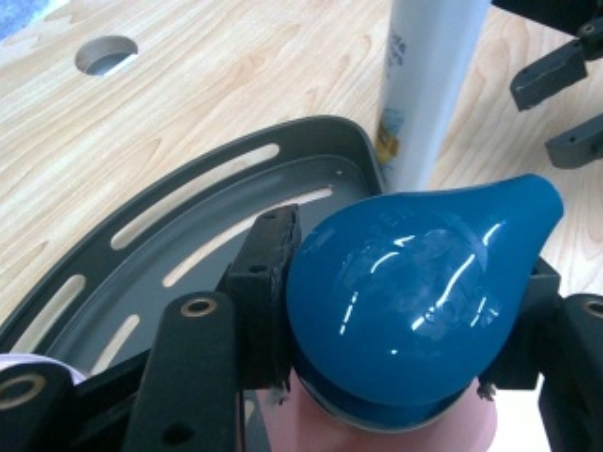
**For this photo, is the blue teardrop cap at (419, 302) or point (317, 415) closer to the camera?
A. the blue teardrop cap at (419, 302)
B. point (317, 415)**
A

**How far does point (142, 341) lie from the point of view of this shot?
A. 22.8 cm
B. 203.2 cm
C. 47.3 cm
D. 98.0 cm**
A

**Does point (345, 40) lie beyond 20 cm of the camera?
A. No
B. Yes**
B

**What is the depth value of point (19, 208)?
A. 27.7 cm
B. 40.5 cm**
A

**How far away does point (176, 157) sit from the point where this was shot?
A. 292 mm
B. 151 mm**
A

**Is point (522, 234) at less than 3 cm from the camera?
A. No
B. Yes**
A

